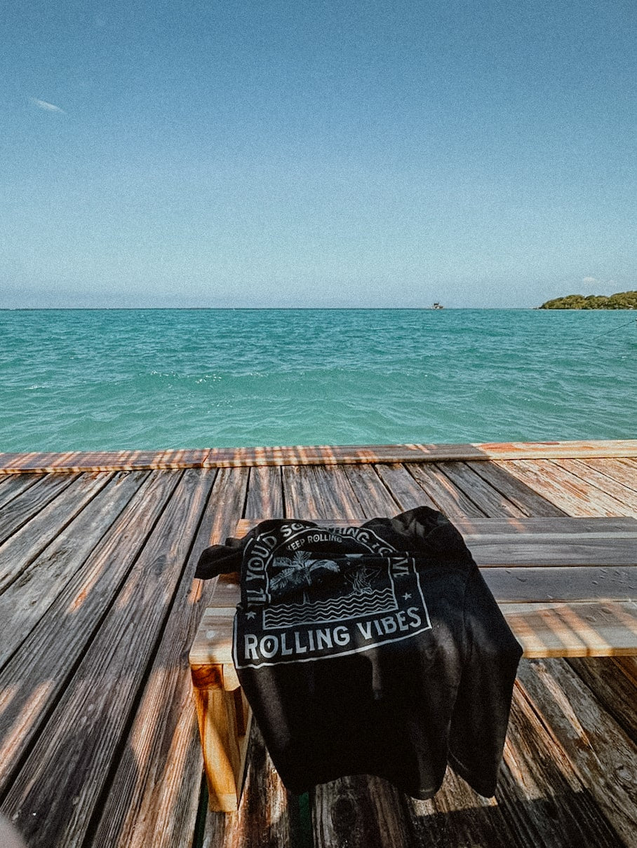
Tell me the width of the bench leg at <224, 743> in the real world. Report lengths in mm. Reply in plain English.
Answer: To grasp the bench leg at <224, 743>, the gripper must open about 76 mm.
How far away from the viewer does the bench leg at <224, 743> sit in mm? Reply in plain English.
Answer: By my estimate, the bench leg at <224, 743> is 809 mm from the camera.
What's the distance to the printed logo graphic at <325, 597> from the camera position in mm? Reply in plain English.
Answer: Measured from the camera, the printed logo graphic at <325, 597> is 824 mm away.
